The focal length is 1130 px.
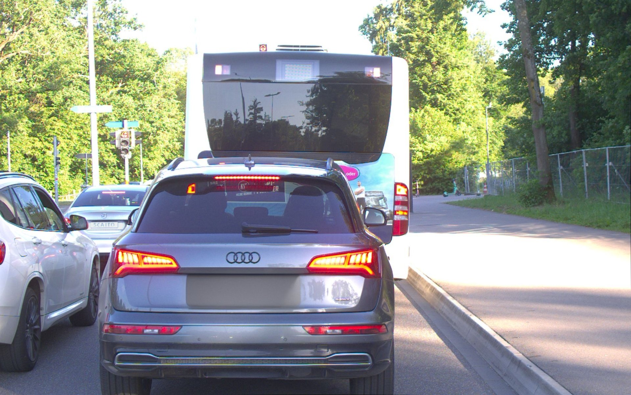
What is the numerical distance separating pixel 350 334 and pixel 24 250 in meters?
3.08

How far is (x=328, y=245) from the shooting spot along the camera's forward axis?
6.66 metres

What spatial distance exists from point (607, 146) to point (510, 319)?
121 feet

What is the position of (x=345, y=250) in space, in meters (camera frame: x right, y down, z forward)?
(0.19, 0.33, 6.64)

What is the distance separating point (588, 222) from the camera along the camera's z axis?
27833 mm

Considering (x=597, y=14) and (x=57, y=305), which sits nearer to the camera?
(x=57, y=305)

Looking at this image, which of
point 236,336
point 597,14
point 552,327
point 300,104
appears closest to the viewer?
point 236,336

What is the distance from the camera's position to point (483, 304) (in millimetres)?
11916

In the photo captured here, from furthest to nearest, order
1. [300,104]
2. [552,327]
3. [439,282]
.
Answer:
1. [439,282]
2. [300,104]
3. [552,327]

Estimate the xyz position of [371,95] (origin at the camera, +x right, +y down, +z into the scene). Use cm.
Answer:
(64, -106, 1232)

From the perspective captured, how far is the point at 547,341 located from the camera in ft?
30.6

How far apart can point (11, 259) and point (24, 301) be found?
33 centimetres

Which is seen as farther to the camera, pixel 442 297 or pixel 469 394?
pixel 442 297

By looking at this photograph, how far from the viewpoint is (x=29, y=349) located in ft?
27.5

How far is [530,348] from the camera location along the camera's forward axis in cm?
892

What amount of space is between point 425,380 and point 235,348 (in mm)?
2603

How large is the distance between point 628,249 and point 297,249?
13331mm

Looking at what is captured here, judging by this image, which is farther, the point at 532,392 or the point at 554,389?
the point at 532,392

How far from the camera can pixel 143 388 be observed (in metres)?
6.64

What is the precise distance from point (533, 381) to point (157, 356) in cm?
281

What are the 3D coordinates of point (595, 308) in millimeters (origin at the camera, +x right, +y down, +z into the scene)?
(2826, 1140, 11277)

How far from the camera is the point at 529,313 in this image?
11135 millimetres

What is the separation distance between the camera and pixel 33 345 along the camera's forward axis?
862 cm
